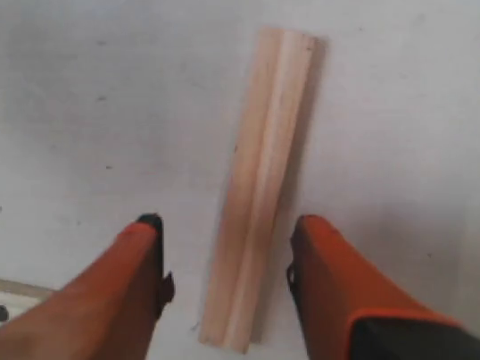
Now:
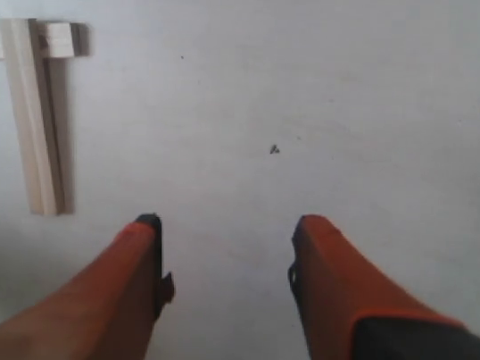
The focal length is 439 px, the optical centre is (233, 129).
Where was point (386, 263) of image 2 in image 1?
out of view
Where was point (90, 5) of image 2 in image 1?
out of view
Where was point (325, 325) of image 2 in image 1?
on the gripper
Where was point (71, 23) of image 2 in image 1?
out of view
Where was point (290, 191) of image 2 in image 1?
out of view
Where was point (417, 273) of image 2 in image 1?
out of view
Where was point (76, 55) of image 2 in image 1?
out of view
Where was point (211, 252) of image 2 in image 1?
out of view
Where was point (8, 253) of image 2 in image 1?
[102, 115]
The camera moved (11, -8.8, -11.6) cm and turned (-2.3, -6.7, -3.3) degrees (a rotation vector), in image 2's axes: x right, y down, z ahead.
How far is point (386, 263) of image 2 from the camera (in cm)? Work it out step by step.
Same point in image 1: out of view, so can't triangulate
Depth ~ 21.0 cm
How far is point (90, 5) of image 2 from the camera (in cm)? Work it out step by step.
Same point in image 1: out of view, so can't triangulate
Depth ~ 22.6 cm
